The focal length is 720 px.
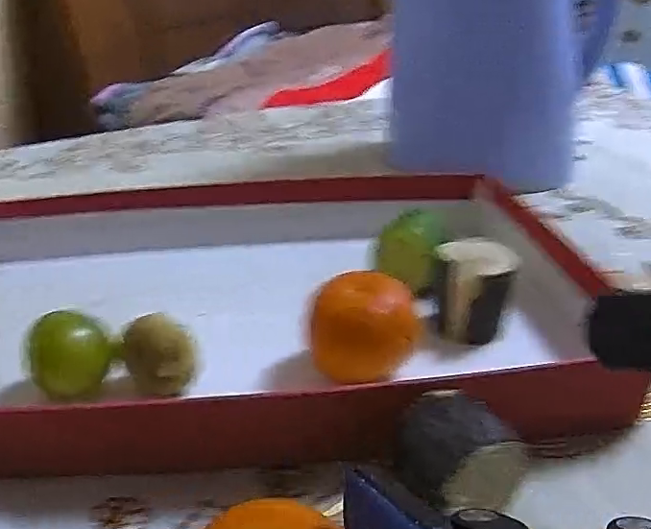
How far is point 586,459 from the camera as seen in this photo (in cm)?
23.1

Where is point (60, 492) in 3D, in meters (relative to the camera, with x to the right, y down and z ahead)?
(-0.082, 0.073, 0.209)

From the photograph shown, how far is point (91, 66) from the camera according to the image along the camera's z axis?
1.17 meters

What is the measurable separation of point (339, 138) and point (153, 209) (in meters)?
0.27

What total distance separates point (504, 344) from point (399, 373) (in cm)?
5.3

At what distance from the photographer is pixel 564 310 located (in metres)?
0.31

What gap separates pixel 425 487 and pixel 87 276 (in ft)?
0.75

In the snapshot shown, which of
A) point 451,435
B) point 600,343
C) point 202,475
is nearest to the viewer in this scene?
point 600,343

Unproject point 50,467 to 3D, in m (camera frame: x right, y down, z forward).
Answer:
(-0.086, 0.065, 0.210)

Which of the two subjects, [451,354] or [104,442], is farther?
[451,354]

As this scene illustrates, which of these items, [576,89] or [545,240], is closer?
[545,240]

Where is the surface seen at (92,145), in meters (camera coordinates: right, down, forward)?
(-0.202, -0.107, 0.605)

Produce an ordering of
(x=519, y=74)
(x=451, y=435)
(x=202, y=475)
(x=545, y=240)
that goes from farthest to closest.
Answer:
(x=519, y=74)
(x=545, y=240)
(x=202, y=475)
(x=451, y=435)

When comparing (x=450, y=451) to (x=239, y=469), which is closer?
(x=450, y=451)

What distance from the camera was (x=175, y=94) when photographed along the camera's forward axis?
1177 mm

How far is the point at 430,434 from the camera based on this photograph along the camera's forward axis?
198 millimetres

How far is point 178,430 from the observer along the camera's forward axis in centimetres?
20.8

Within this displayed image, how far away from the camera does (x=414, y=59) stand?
0.50 m

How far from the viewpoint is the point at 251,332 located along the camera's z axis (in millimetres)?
303

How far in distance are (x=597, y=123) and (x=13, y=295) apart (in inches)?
23.24

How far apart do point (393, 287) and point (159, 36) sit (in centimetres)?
126.3

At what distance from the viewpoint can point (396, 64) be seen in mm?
516

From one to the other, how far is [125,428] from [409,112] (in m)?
0.36
